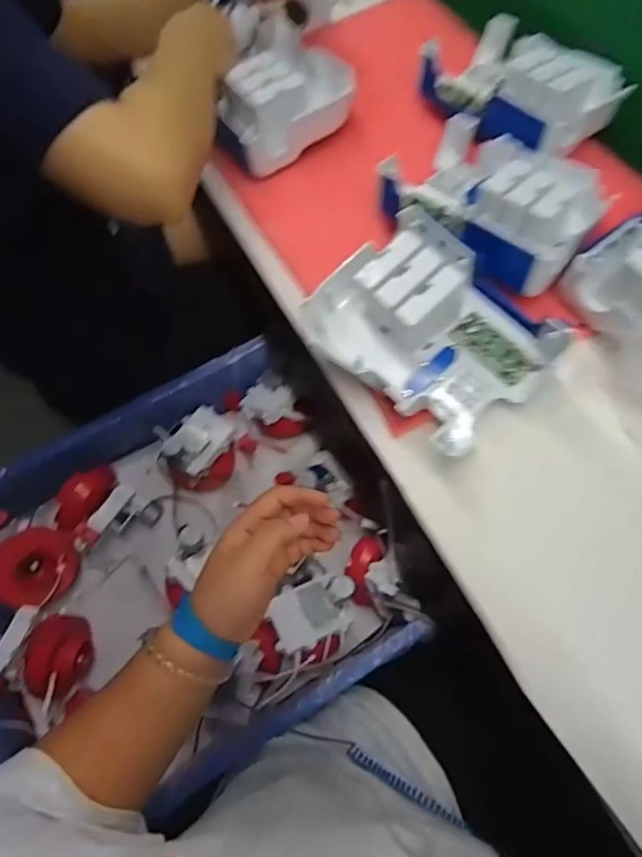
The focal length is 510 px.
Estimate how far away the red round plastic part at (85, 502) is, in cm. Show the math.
Edge pixels: (109, 466), (56, 522)
Actual size ≈ 9.2 cm
Apparent size = √((109 - 56)² + (522 - 466)²) = 77 px
Distance from the camera = focal length · actual size / apparent size = 510 · 9.2 / 77 = 60.9 cm
